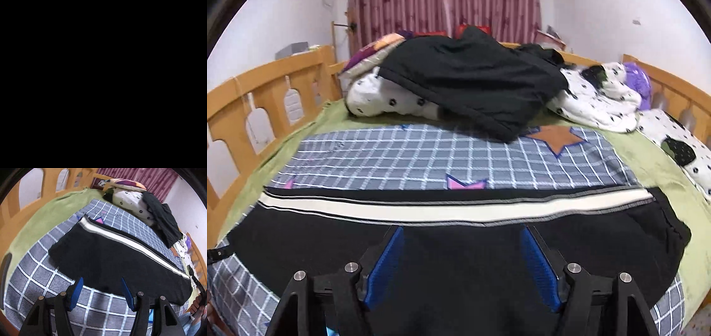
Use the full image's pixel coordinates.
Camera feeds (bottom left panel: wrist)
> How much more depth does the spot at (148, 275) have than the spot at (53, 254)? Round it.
8 cm.
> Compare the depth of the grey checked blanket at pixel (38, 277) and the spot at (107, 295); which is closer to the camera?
The grey checked blanket at pixel (38, 277).
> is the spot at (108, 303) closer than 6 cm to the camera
No.
